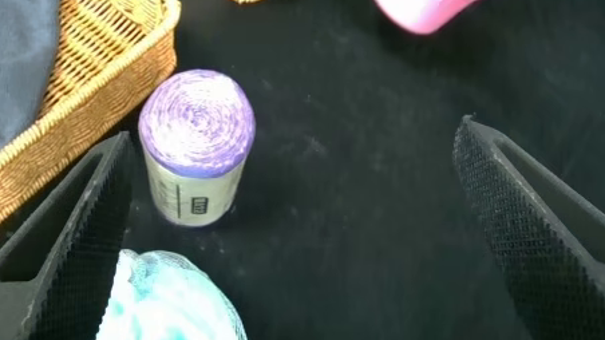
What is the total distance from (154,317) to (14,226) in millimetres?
154

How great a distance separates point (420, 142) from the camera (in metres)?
0.40

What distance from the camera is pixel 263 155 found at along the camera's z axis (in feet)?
1.15

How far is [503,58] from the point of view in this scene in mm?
476

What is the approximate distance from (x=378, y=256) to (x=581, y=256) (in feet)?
0.89

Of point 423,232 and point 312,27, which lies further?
point 312,27

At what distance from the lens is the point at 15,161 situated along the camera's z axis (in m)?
0.24

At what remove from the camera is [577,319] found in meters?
0.08

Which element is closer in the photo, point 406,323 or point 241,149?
point 241,149

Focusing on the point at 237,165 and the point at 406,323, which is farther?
the point at 406,323

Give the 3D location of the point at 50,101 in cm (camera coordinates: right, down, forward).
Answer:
(-19.3, -5.3, 31.1)

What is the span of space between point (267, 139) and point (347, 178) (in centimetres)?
7.4

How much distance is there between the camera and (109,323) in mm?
205

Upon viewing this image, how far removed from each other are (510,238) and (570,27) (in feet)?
1.75

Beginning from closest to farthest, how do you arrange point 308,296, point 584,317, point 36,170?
1. point 584,317
2. point 36,170
3. point 308,296

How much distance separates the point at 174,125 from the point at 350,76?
0.737 ft

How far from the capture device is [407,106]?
41.4cm

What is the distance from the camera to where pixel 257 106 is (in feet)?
1.20

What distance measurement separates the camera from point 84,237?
0.270ft

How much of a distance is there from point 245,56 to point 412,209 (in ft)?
0.64

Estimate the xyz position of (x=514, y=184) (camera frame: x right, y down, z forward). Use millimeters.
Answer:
(45, 3, 97)

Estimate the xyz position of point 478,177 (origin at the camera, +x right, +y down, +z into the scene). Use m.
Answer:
(0.043, 0.002, 0.111)

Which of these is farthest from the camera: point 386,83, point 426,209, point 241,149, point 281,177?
point 386,83
